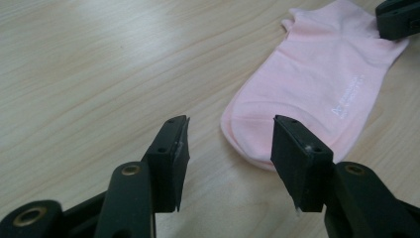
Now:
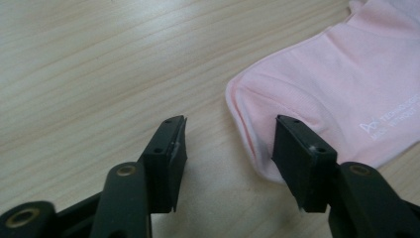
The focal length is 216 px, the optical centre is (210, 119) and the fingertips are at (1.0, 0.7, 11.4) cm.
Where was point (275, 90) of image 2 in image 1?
[261, 110]
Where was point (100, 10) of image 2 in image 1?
[111, 56]
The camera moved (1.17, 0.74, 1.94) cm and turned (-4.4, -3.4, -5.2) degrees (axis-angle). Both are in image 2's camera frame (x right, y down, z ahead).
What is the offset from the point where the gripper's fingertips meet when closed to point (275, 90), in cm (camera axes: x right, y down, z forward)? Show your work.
In image 1: (261, 110)
Lens distortion: small
Without the rotation = (261, 110) rotated by (4.4, 3.4, 5.2) degrees = (276, 98)
Disparity in y = 98 - 90 = 8 px, too small to triangulate
Depth by eye ≈ 10.8 cm
Right of the camera = (x - centre x) * depth / focal length = (275 - 210) * 10.8 / 216 = 3.2 cm
Down from the camera = (y - centre y) * depth / focal length = (90 - 119) * 10.8 / 216 = -1.5 cm
Offset = (right, down, depth) - fingertips = (3.2, -1.5, 10.8) - (1.0, 0.7, 11.4) = (2.2, -2.2, -0.6) cm
Between the fingers? no
